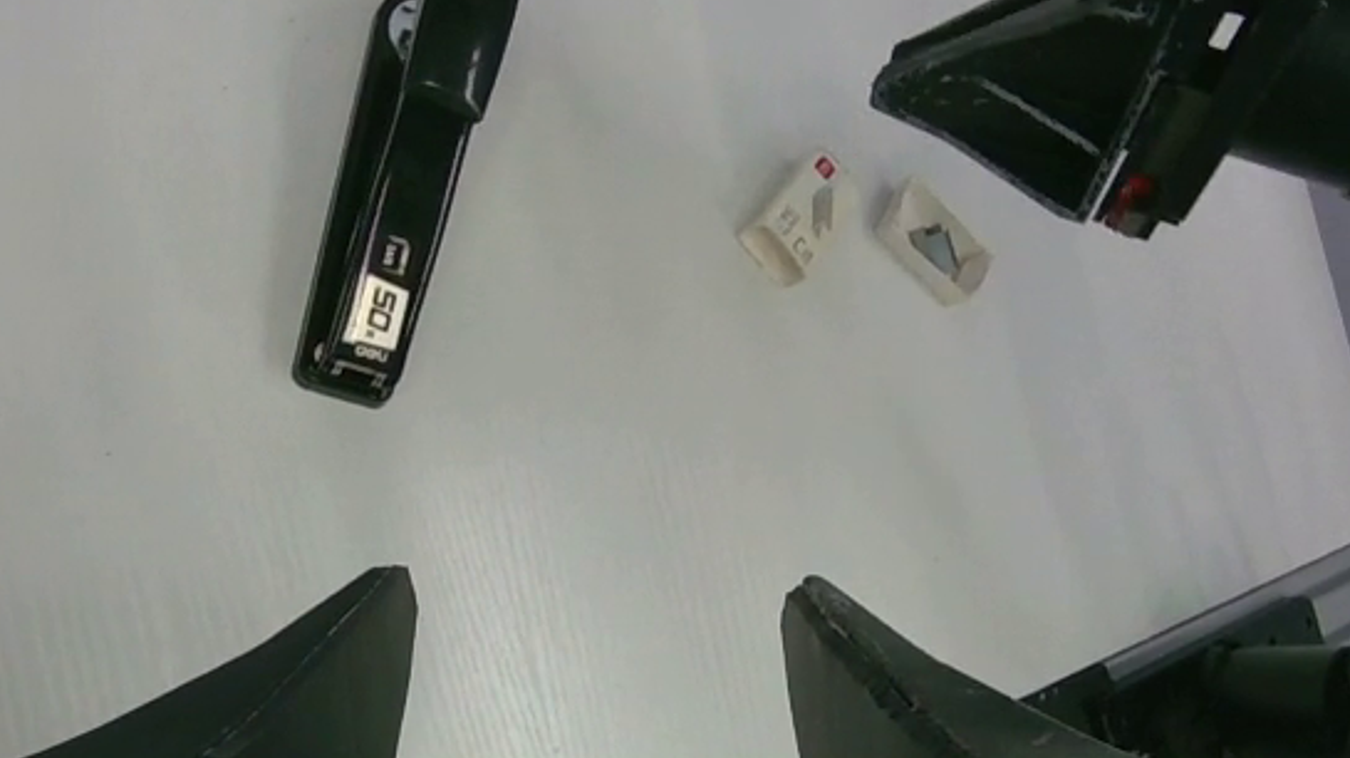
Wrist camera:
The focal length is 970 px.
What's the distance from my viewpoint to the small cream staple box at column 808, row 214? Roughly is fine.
40 centimeters
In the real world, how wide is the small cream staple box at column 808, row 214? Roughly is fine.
3 centimeters
